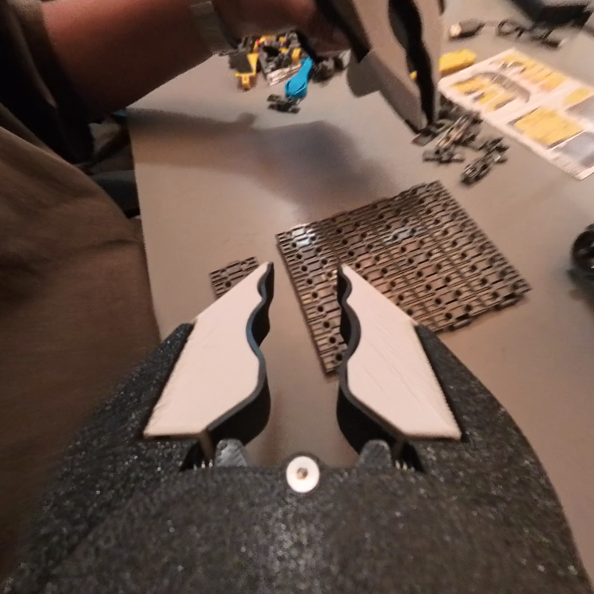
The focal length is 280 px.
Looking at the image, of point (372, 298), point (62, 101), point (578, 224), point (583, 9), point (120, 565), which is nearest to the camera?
point (120, 565)

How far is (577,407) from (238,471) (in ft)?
0.691

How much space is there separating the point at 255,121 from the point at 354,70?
0.136 m

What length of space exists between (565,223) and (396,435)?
0.877 ft

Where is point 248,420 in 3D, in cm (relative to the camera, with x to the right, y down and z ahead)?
(-1.2, 3.0, 7.0)

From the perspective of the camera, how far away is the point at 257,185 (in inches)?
10.69

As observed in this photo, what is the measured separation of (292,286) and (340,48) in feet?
0.676

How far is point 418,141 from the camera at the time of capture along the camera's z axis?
0.280 metres

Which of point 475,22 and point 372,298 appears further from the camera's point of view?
point 475,22

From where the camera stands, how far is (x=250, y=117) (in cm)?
32.3

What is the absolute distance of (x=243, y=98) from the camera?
342 mm

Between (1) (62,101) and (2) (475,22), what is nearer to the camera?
(1) (62,101)

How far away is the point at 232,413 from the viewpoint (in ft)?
0.221

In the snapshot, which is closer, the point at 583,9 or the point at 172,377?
the point at 172,377

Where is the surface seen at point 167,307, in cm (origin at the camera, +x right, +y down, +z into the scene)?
(-9.8, 0.8, 21.9)

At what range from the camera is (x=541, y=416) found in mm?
161

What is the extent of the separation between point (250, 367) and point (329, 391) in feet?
0.373

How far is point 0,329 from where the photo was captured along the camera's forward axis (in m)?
0.162

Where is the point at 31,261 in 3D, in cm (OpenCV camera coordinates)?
(-17.7, -2.4, 19.7)

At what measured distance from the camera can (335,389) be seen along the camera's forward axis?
0.179 m

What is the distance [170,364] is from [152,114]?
1.239 feet

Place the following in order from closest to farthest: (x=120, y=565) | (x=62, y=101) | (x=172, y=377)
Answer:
(x=120, y=565)
(x=172, y=377)
(x=62, y=101)

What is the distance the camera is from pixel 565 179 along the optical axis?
240 millimetres
